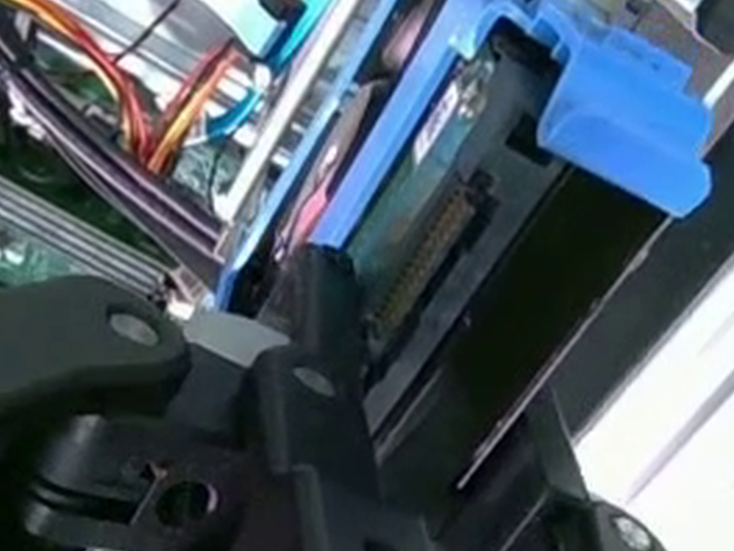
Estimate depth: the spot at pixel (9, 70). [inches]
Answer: about 13.3 inches
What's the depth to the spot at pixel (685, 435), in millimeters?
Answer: about 484 millimeters
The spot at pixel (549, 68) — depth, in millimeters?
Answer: about 134 millimeters
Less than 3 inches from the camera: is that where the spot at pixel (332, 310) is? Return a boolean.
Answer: false
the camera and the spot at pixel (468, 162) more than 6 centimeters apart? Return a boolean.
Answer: true
